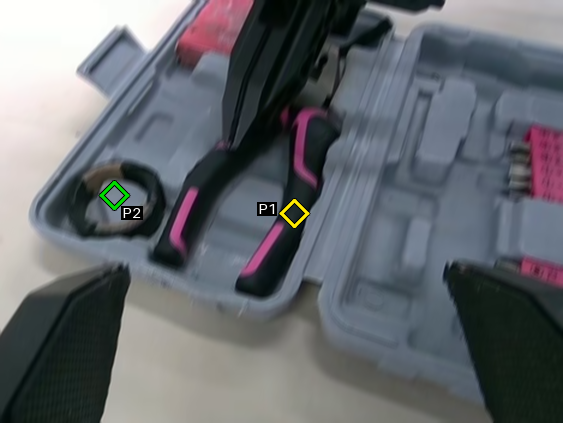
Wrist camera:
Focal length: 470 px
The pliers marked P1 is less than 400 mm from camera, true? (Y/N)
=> Y
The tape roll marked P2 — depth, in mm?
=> about 209 mm
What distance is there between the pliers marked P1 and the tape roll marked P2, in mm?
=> about 83 mm
